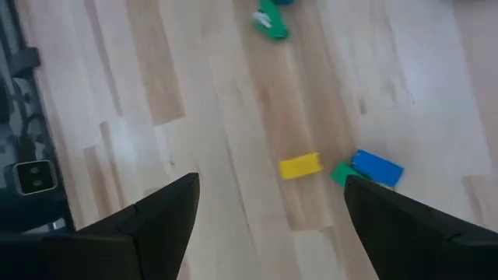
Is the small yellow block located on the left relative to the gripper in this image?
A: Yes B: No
B: No
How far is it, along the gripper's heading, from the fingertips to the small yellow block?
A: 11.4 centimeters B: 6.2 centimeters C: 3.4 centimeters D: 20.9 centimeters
A: 11.4 centimeters
